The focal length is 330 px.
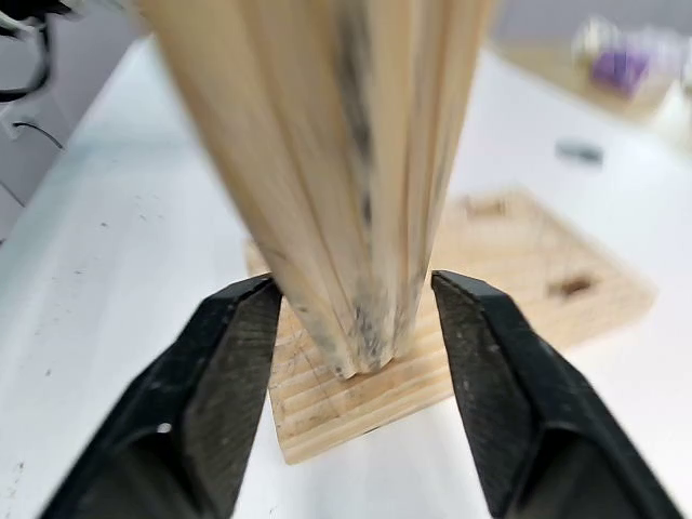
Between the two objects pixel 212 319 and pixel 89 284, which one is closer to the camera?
pixel 212 319

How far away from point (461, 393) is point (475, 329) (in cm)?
2.0

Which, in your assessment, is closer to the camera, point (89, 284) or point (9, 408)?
point (9, 408)

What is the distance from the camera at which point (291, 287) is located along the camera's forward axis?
0.281 ft

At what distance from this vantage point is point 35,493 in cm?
14.6

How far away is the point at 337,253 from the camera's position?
0.242 feet

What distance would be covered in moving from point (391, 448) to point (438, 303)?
9.2cm

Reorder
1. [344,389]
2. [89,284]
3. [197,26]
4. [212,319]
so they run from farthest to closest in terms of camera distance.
[89,284] > [344,389] > [212,319] > [197,26]

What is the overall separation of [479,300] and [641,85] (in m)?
0.775

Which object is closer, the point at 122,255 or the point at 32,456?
the point at 32,456

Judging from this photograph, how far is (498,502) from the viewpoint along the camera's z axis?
65 mm

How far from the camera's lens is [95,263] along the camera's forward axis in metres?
0.247

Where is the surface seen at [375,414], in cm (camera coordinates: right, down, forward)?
(1.1, 6.7, 15.3)

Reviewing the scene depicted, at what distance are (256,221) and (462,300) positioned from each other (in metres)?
0.050

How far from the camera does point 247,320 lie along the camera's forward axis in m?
0.073

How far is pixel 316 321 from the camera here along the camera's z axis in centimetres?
10.1

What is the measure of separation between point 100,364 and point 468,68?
232mm

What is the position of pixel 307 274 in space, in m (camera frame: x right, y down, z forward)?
(-0.011, 0.001, 0.080)

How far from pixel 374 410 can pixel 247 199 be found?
12.4 centimetres

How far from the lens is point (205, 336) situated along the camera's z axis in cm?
6.3

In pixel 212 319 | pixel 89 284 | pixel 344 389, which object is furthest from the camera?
pixel 89 284

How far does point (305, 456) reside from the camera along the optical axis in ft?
0.481

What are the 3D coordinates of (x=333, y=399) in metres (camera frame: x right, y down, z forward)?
(-0.009, 0.060, 0.153)
